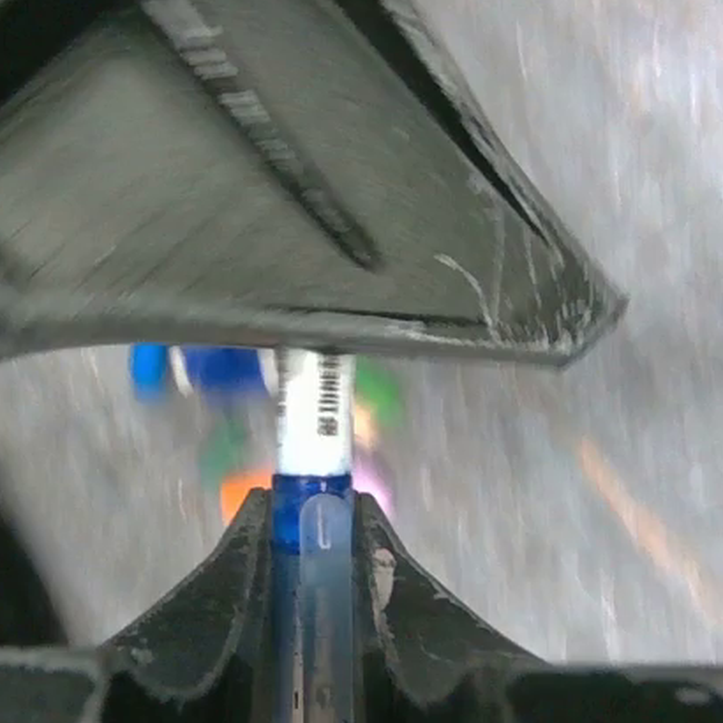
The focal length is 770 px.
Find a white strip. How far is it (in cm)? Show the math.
Position in the image: (316, 376)
Edges: (280, 413), (352, 414)
Apparent span = sqrt((352 - 280)**2 + (414 - 413)**2) = 72 px
Physical span ~ 1.1 cm
Depth = focal length * physical span / apparent span = 770 * 1.1 / 72 = 11.8 cm
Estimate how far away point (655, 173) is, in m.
0.24
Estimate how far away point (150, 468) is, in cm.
37.8
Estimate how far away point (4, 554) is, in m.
0.41
